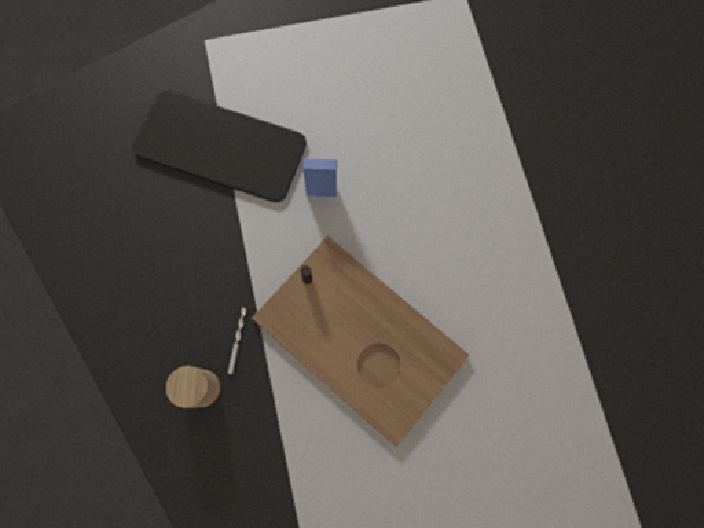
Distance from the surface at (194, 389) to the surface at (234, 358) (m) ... 0.059
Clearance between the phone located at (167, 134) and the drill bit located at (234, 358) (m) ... 0.104
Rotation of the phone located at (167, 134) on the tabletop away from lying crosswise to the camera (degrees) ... 19
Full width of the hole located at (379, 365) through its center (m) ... 0.038
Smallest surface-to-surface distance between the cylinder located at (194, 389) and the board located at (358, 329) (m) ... 0.057
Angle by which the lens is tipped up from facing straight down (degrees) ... 14
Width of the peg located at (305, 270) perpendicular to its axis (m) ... 0.009
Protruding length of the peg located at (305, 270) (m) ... 0.033
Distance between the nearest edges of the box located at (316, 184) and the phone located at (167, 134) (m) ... 0.014
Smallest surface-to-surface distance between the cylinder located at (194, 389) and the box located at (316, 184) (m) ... 0.184
